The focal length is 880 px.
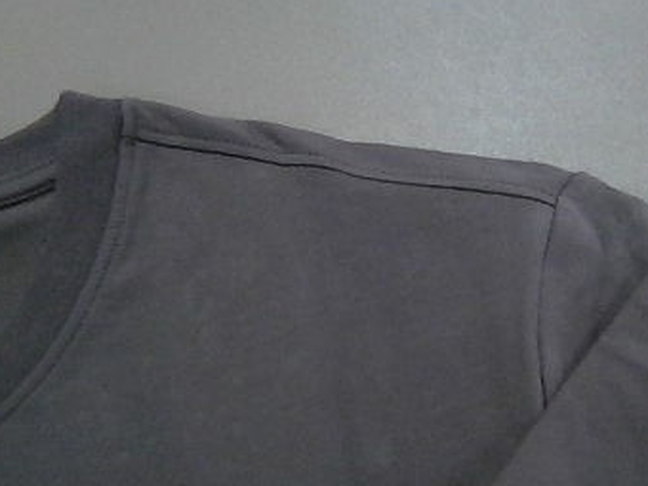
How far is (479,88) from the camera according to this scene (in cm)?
27.2

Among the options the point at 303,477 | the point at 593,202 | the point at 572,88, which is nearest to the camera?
the point at 303,477

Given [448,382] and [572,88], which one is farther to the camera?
[572,88]

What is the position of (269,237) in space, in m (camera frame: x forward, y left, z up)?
(0.252, 0.015, 0.002)

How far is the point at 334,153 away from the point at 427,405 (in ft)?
0.270

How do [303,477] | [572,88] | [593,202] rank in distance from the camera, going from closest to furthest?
[303,477] → [593,202] → [572,88]

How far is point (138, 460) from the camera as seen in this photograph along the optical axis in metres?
0.224

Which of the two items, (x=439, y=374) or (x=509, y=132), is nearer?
(x=439, y=374)

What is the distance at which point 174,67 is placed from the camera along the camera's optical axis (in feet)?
0.934

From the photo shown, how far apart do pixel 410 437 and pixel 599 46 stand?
0.140m

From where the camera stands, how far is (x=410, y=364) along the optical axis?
23.0cm

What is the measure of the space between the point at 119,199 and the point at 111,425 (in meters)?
0.069

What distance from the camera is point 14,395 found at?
0.235 meters

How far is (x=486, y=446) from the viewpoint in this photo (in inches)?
8.58

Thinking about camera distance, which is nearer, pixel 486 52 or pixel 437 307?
pixel 437 307

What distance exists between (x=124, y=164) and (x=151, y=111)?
0.020m

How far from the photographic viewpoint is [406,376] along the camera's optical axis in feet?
0.751

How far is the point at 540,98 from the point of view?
0.268 m

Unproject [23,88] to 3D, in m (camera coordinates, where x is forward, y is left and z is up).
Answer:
(0.285, 0.094, 0.048)

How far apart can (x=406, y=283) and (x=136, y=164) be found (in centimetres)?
8.9

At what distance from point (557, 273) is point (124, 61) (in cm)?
15.1

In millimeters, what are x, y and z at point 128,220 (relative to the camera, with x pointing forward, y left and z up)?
(259, 56, 6)

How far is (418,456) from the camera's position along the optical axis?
218mm
